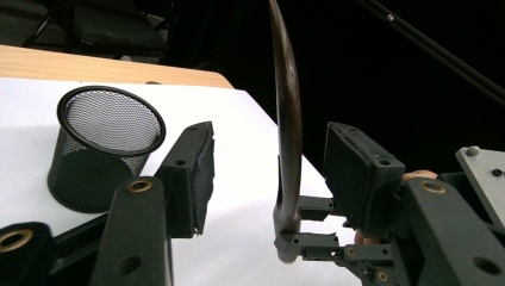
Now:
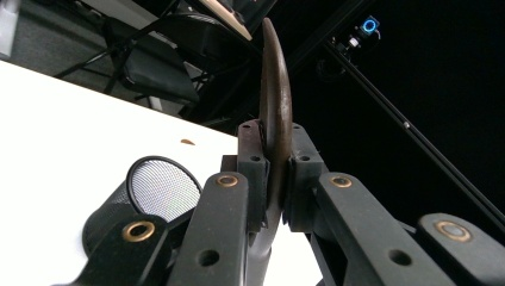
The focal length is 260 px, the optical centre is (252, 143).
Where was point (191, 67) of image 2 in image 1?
[155, 18]
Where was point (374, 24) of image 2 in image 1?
out of view
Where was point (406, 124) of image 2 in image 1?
[390, 17]
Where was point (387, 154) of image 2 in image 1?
[375, 55]
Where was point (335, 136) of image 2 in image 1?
[319, 51]
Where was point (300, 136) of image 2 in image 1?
moved
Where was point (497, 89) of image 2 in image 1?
out of view
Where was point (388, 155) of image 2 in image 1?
[377, 56]
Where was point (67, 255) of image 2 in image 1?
[37, 204]
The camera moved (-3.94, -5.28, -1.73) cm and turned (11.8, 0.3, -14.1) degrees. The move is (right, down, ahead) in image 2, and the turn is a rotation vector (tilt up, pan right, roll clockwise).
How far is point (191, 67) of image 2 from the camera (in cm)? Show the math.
Same point in image 1: (155, 18)
Lens distortion: small
With the camera's turn undone = (155, 18) rotated by (-11.8, -0.3, 14.1) degrees = (186, 60)
Parallax in y = 60 - 67 = -7 px, too small to triangulate
Estimated depth ≈ 213.9 cm
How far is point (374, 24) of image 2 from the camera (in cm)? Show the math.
Same point in image 1: out of view, so can't triangulate
Estimated depth ≈ 124.4 cm
